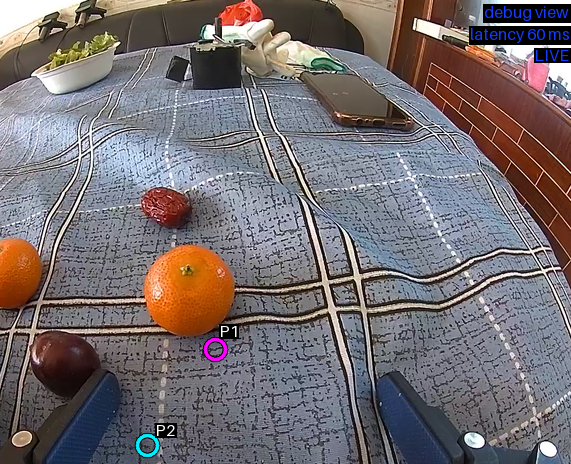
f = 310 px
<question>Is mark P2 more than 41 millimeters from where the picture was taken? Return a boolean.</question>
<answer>true</answer>
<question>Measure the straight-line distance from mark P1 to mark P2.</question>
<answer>47 millimeters</answer>
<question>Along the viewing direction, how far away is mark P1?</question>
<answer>112 millimeters</answer>
